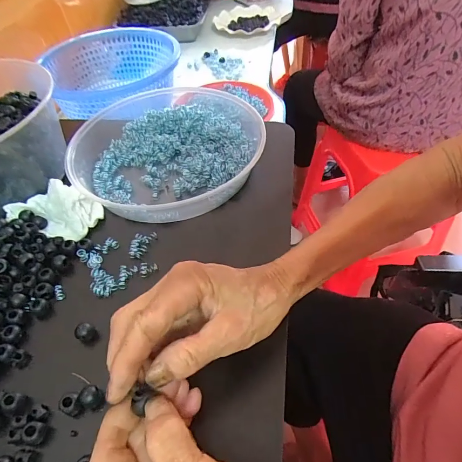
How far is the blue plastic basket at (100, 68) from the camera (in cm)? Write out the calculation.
Edge pixels: (52, 96), (179, 46)
Physical size ≈ 27.3 cm
Apparent size = √((179 − 52)² + (96 − 46)²) = 136 px
Focal length ≈ 340 px
Depth = focal length × physical size ÷ apparent size = 340 × 27.3 ÷ 136 = 68.2 cm
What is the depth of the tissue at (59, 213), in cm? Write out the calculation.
Edge pixels: (3, 206), (83, 238)
Physical size ≈ 9.1 cm
Apparent size = √((83 − 3)² + (238 − 206)²) = 86 px
Depth = focal length × physical size ÷ apparent size = 340 × 9.1 ÷ 86 = 36.0 cm
